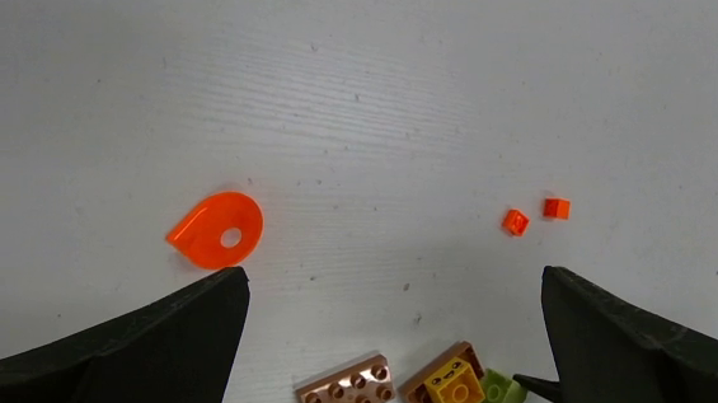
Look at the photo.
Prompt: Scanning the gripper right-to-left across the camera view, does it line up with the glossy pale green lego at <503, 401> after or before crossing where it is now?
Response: before

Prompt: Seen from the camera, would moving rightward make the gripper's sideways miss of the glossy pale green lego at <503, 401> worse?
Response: no

